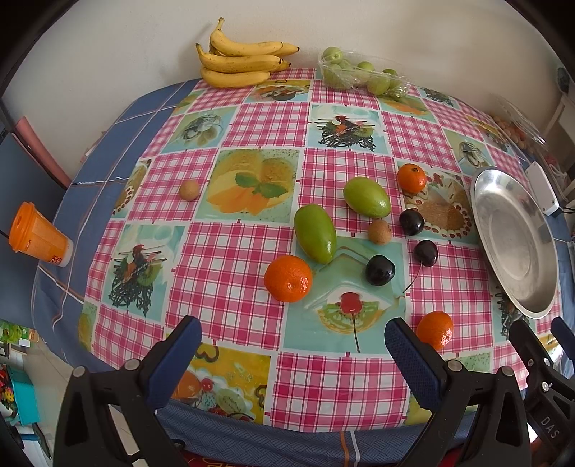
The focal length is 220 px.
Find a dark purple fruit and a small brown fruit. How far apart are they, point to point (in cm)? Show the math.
Dark purple fruit: pixel (380, 269), depth ≈ 18.5 cm
Small brown fruit: pixel (378, 231), depth ≈ 19.8 cm
Difference in the image plane ≈ 3.6 cm
Depth difference = 19.8 - 18.5 = 1.3 cm
Distance = sqrt(difference in the image plane^2 + depth difference^2) = sqrt(3.6^2 + 1.3^2) = 3.8 cm
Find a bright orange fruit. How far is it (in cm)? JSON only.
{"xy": [412, 179], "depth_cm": 21.5}
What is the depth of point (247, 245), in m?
0.222
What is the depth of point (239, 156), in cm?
27.1
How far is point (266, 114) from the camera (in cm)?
30.6
